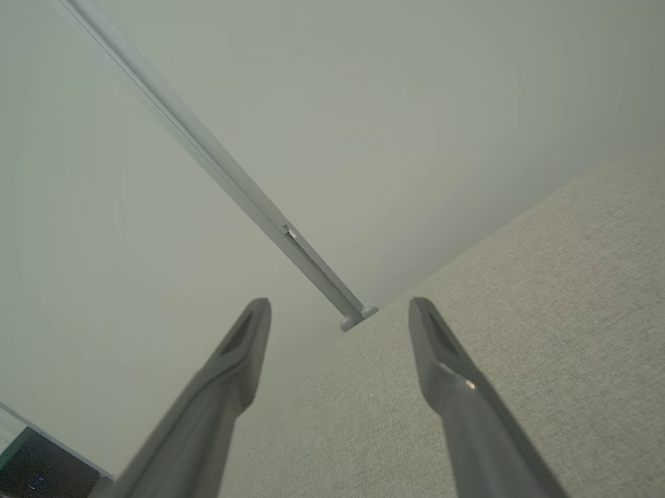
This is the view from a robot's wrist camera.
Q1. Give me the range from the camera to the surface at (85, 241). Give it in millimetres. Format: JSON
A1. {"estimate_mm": 758}

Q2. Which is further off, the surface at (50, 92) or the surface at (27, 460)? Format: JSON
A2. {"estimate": "surface at (27, 460)"}

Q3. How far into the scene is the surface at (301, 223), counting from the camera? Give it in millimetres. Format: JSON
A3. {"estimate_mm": 714}

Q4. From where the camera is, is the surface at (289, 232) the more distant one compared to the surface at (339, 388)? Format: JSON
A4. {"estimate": true}

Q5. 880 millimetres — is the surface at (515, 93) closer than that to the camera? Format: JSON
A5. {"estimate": true}

